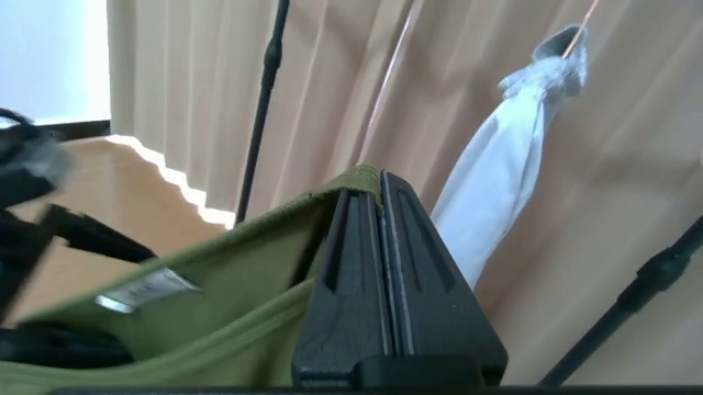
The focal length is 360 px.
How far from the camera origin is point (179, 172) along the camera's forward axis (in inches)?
59.91

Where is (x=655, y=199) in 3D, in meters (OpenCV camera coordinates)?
(0.579, -0.002, 0.672)

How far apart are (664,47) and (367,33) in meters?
0.588

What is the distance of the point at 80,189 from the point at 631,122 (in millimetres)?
1712

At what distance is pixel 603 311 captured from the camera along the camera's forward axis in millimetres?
774

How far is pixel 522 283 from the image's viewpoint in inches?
33.92

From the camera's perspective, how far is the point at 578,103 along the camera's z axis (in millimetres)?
693

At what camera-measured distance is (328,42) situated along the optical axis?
37.13 inches

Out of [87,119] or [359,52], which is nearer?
[359,52]

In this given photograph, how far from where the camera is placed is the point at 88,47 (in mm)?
1580

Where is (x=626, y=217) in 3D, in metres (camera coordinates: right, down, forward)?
(0.551, 0.035, 0.707)

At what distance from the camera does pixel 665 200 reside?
665 mm

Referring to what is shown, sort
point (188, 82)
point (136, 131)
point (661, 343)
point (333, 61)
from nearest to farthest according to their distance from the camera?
point (661, 343), point (333, 61), point (188, 82), point (136, 131)

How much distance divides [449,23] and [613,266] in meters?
0.625

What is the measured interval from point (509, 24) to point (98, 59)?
1768 millimetres

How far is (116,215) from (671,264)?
151.0 cm

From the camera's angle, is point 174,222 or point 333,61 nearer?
point 333,61

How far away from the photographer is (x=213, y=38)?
3.809 ft

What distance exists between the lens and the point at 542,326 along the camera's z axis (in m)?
0.865

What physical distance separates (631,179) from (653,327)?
0.316 metres

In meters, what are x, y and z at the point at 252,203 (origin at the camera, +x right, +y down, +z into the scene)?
(-0.356, 0.012, 1.292)

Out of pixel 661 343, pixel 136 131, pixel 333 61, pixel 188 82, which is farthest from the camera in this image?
pixel 136 131

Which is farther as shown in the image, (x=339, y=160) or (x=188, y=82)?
(x=188, y=82)
